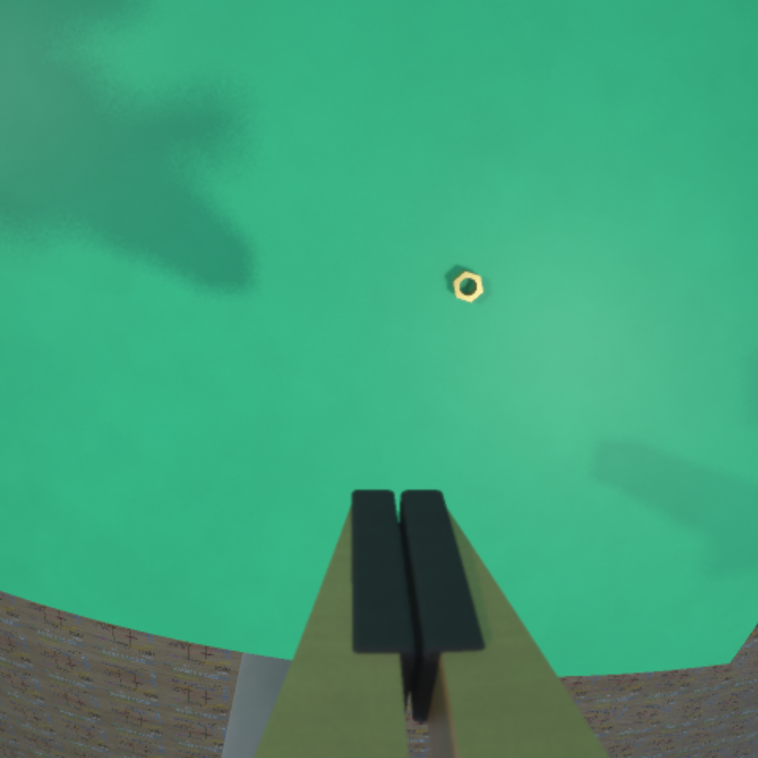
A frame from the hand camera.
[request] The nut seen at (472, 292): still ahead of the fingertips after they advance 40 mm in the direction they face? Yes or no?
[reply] yes
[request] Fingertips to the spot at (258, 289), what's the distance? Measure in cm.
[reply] approx. 11.4 cm
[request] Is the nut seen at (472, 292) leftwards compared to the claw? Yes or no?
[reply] no
